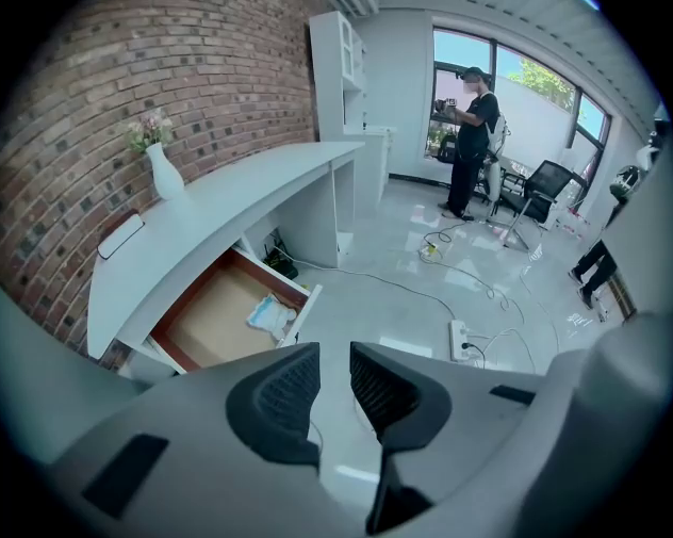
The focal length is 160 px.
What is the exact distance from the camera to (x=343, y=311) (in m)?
1.022

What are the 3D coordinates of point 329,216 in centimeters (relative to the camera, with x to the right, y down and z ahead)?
(-4.2, -31.0, 92.2)

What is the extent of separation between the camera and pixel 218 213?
306 mm

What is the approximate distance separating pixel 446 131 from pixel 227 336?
3.732m

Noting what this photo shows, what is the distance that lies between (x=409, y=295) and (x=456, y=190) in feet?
5.671

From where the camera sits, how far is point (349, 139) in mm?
1357

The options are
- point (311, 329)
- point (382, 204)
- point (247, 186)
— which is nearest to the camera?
point (247, 186)

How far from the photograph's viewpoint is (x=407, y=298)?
105.5cm

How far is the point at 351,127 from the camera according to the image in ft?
6.122

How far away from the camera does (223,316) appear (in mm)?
410

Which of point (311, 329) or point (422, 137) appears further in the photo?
point (422, 137)

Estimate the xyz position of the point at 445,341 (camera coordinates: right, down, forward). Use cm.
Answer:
(67.5, 45.7, 83.8)

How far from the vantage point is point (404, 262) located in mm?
1273

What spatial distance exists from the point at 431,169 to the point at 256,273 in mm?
3285

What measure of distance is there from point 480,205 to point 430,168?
1097 mm

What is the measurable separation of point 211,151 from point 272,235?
702 mm

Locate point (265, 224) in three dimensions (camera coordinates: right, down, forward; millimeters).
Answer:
(-500, -314, 1057)

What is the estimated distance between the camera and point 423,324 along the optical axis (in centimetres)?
92.5

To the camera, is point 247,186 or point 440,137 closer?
point 247,186

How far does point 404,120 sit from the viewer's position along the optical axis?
78.40 inches

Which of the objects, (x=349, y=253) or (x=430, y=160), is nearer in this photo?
(x=349, y=253)

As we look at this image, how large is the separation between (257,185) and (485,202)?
3535mm

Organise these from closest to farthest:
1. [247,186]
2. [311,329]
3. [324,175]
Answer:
[247,186] < [324,175] < [311,329]
